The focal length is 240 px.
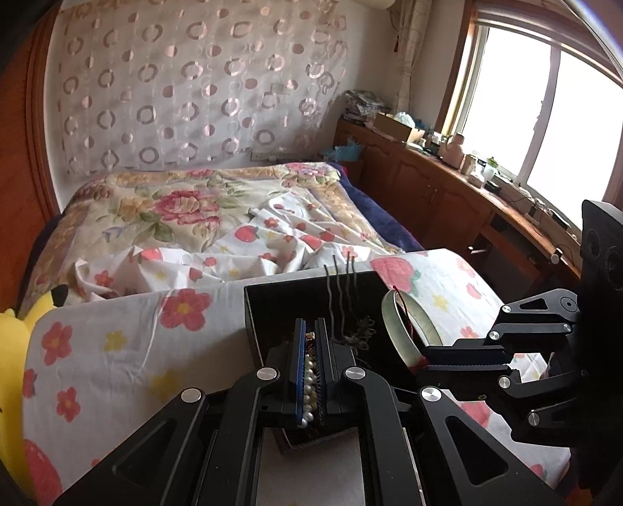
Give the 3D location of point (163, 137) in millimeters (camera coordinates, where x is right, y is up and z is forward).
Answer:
(-1067, 855, 1392)

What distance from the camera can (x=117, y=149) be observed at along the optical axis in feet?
4.034

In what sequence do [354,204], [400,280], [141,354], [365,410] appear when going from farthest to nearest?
[354,204] → [400,280] → [141,354] → [365,410]

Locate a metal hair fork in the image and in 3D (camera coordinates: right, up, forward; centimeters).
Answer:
(331,312), at (1.7, -5.2, 21.0)

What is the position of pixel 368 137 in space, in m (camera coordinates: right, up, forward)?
(0.436, 0.896, 1.703)

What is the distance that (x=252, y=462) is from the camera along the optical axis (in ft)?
0.140

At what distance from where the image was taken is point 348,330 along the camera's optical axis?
219 millimetres

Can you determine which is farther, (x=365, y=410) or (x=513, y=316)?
(x=513, y=316)

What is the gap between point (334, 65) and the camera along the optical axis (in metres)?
1.559

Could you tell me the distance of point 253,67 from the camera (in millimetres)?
1355

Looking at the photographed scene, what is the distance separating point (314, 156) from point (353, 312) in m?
2.001

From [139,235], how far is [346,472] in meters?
0.817

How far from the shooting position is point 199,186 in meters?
0.975

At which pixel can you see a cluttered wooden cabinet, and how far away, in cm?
[449,182], 120.7 cm

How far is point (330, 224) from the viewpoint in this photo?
0.844 meters

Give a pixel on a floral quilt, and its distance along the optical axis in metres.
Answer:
(184, 210), 0.807 metres

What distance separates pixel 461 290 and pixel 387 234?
25.31 inches

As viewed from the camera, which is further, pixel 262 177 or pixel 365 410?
pixel 262 177

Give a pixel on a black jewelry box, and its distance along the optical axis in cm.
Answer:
(271,309), 19.9 cm

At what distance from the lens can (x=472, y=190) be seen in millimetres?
1084

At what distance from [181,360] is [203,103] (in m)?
1.807

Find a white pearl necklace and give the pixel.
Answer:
[309,388]
